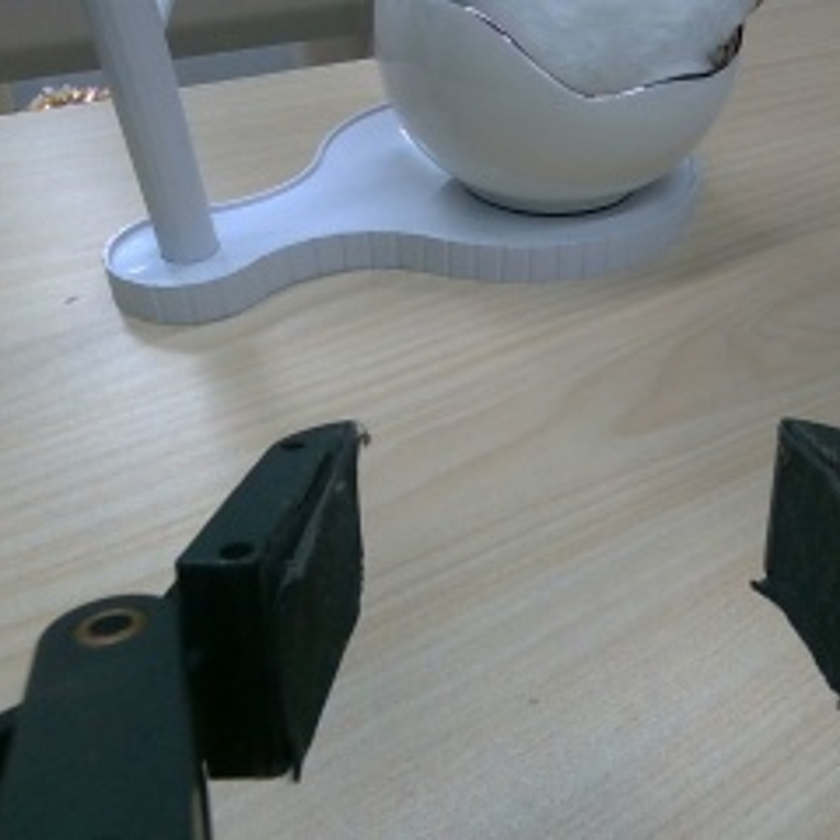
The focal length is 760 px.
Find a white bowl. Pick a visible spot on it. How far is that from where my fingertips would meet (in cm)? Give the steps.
Where the fingertips would meet: pixel (571, 470), depth ≈ 11.4 cm
White bowl: pixel (551, 148), depth ≈ 25.4 cm
Forward = object depth - fingertip depth = 25.4 - 11.4 = 14.0 cm
Right of the fingertips ≈ 0.5 cm
Down from the fingertips ≈ -9.8 cm
Straight-line distance = √(forward² + right² + down²) = √(14.0² + 0.5² + (-9.8)²) = 17.1 cm
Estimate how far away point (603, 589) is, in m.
0.184
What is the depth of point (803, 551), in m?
0.095
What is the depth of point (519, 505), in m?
0.203
